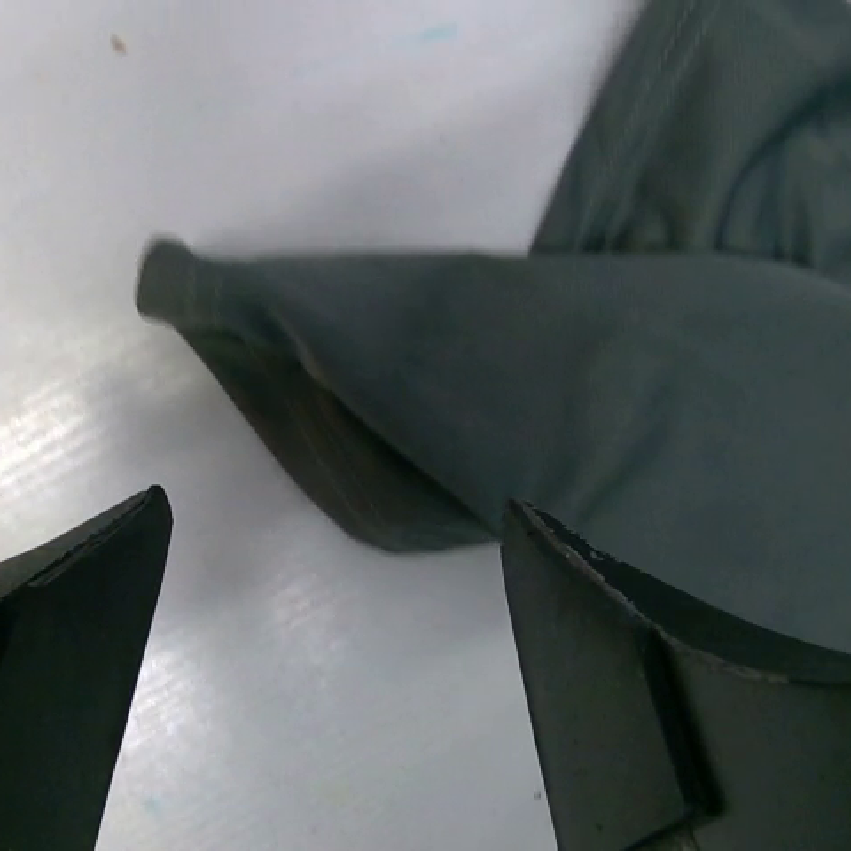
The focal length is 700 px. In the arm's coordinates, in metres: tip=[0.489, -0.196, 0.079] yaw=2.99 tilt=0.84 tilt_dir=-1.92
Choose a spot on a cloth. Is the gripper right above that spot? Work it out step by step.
Cloth: at (695, 376)
Spot straight below the gripper: (300, 477)
Gap right in the picture: about 0.125 m
Gap up in the picture: about 0.031 m
Picture right, in the arm's axes = (cos(yaw), sin(yaw)) = (cos(2.99), sin(2.99)) = (-0.989, 0.151)
Picture up, in the arm's axes = (-sin(yaw), cos(yaw)) = (-0.151, -0.989)
Move = gap right * picture right + gap up * picture up = 0.125 * (-0.989, 0.151) + 0.031 * (-0.151, -0.989) = (-0.128, -0.012) m
New position = tip + move = (0.489, -0.196) + (-0.128, -0.012) = (0.361, -0.208) m
Distance to move = sqrt((-0.128)^2 + (-0.012)^2) = 0.129 m
Lined up (within 0.02 m)? 0.129 >= 0.02, so no
